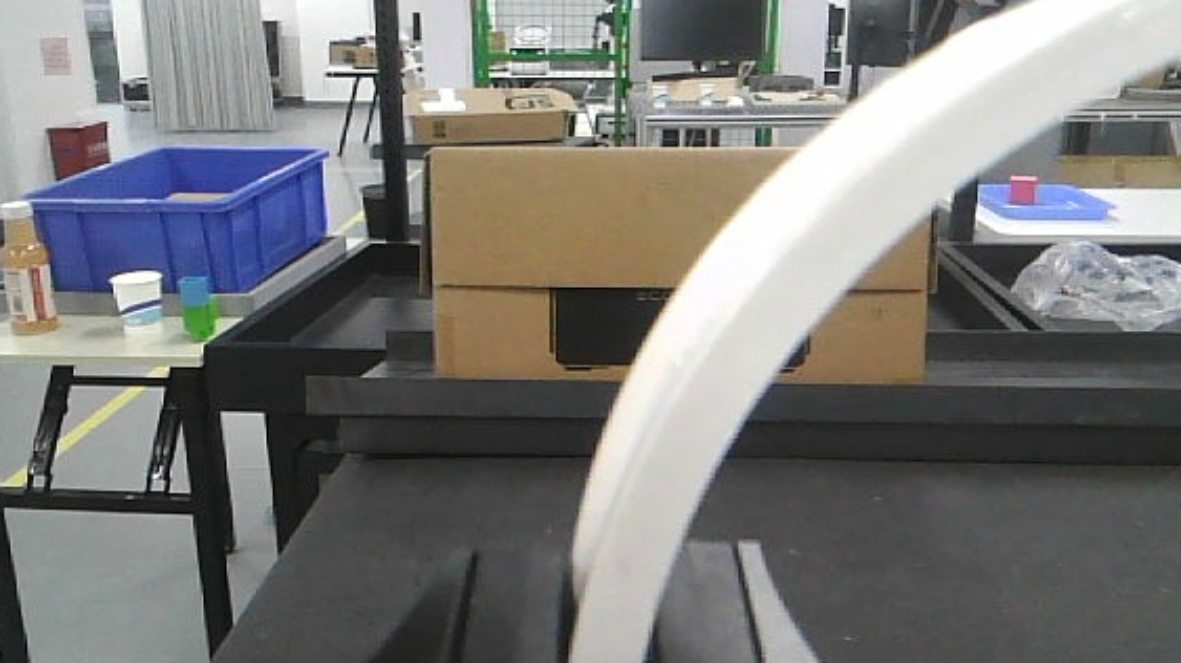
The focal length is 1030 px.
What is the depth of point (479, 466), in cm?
96.2
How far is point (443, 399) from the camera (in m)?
0.948
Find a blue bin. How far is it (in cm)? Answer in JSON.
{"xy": [177, 210], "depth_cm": 145.0}
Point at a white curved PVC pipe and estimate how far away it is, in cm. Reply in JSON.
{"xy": [819, 217], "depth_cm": 7.6}
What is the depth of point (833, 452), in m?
0.970
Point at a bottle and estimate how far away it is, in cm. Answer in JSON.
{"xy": [26, 269], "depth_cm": 139.7}
